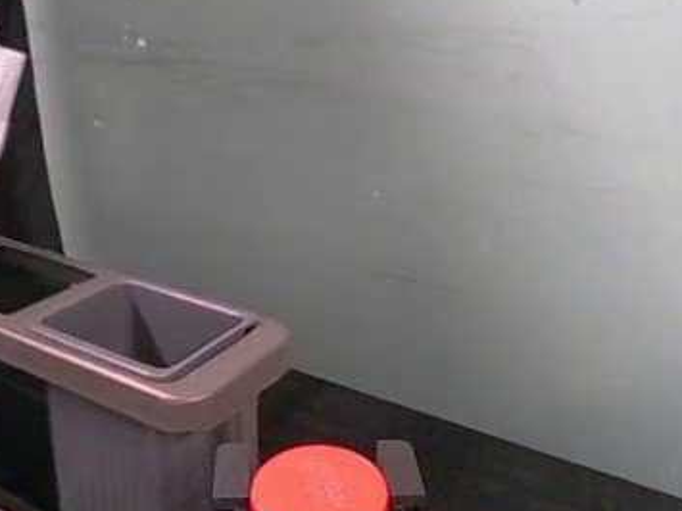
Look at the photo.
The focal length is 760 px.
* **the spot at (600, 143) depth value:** 69.3 cm
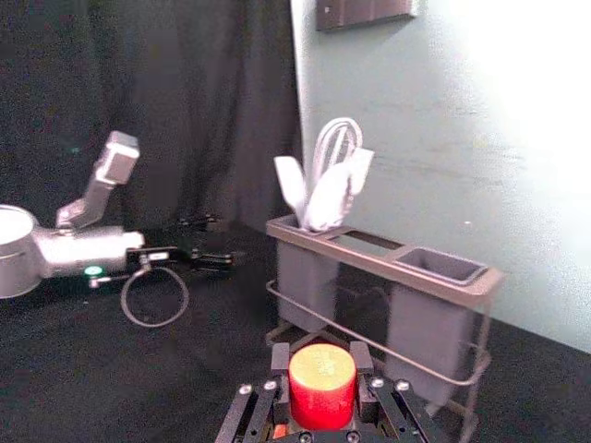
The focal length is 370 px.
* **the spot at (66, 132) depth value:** 77.5 cm
